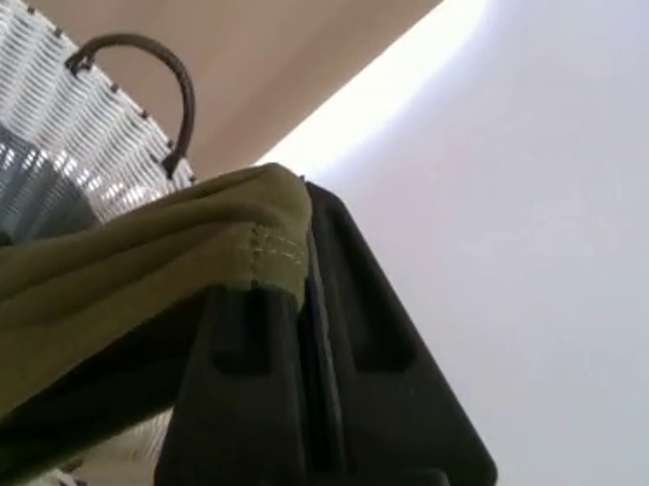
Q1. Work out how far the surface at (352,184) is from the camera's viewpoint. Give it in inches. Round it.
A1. 33 in.

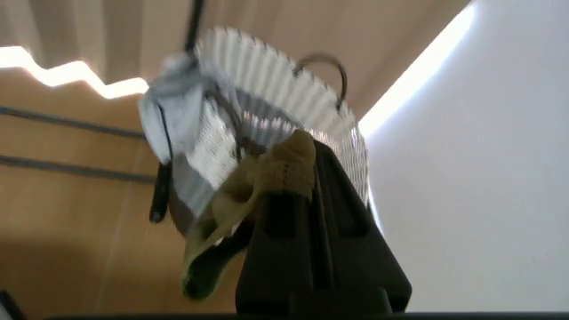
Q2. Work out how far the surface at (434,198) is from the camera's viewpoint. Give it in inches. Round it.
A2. 32 in.

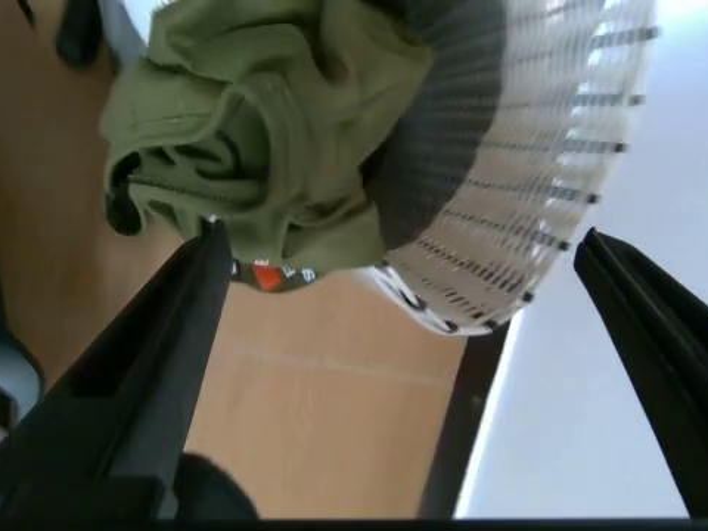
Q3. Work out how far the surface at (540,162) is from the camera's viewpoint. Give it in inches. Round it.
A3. 15 in.

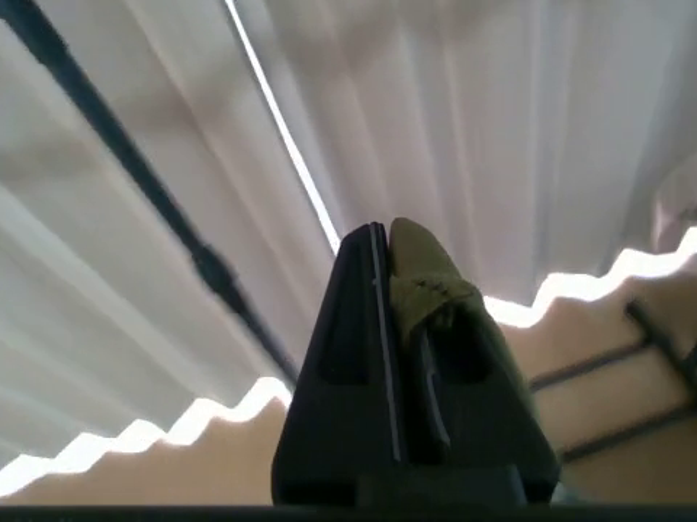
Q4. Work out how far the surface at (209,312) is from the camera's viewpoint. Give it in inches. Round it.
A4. 38 in.

